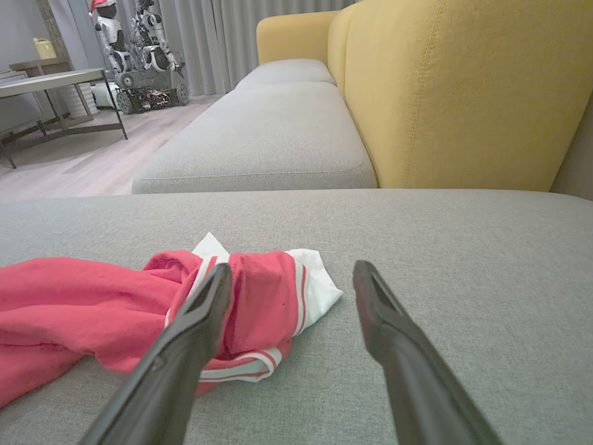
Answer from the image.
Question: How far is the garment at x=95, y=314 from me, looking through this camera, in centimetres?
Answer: About 21.0 centimetres

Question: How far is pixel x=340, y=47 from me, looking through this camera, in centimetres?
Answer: About 158.4 centimetres

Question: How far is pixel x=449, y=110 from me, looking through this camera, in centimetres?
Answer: About 52.1 centimetres

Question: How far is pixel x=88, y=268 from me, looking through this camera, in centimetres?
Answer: About 24.7 centimetres

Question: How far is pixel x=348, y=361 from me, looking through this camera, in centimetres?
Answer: About 21.7 centimetres

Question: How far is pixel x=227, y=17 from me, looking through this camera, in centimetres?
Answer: About 330.7 centimetres

